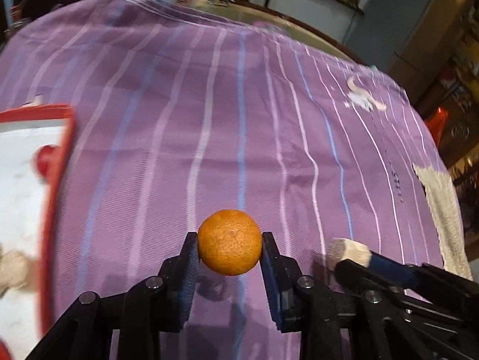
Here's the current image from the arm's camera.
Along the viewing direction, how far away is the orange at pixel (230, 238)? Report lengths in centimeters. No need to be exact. about 10 centimeters
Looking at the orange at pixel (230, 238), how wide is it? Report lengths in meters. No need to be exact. about 0.03 meters
